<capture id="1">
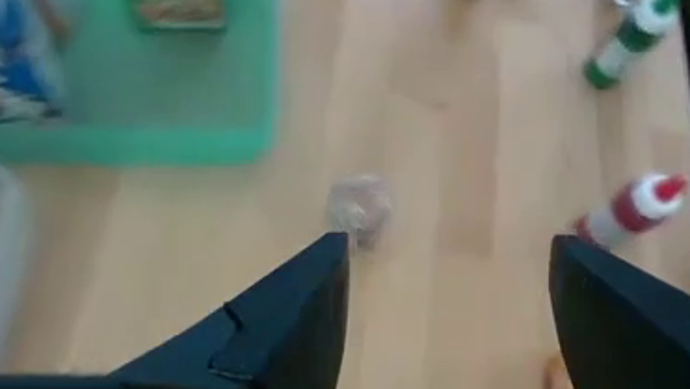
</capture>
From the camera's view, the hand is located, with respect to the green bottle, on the left.
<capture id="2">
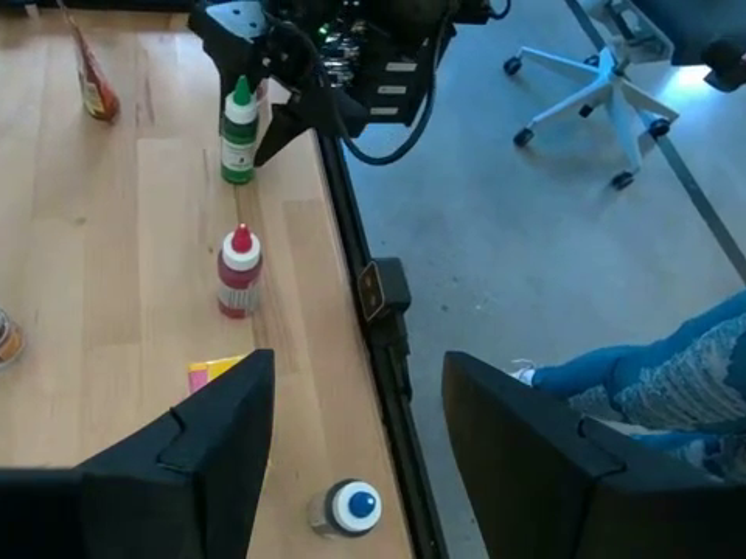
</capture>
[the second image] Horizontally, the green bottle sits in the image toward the left.
